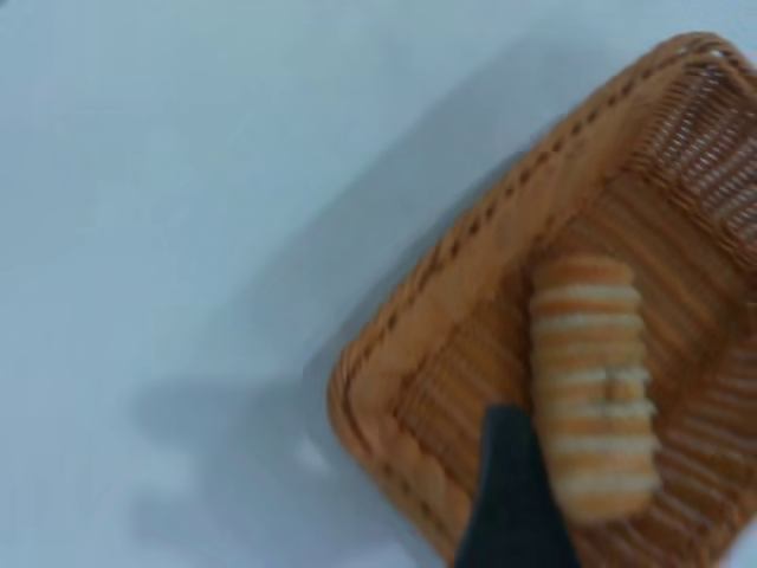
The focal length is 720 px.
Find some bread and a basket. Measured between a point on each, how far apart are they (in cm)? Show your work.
Bread: at (593, 408), depth ≈ 38.0 cm
Basket: at (642, 180), depth ≈ 45.6 cm
Gap in the image plane ≈ 14.1 cm
Depth gap = 45.6 − 38.0 = 7.6 cm
Total distance = √(gap in the image plane² + depth gap²) = √(14.1² + 7.6²) = 16.0 cm
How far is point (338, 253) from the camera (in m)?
0.436
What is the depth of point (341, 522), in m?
0.410
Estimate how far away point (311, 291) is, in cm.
42.9
